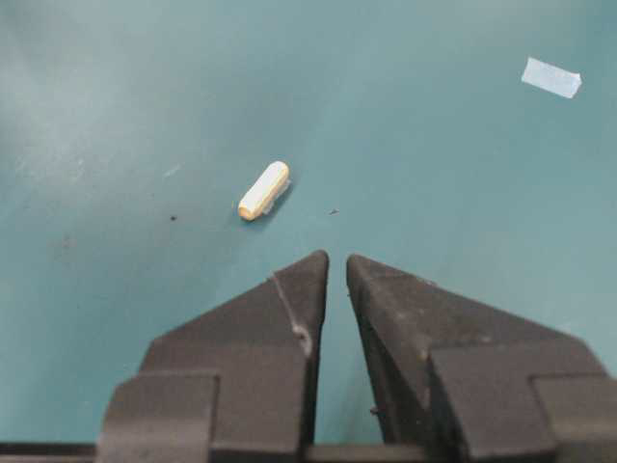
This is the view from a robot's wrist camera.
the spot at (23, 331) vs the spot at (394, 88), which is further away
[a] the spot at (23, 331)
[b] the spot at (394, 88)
b
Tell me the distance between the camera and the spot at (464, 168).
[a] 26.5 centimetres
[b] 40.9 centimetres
a
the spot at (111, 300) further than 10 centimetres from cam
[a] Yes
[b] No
a
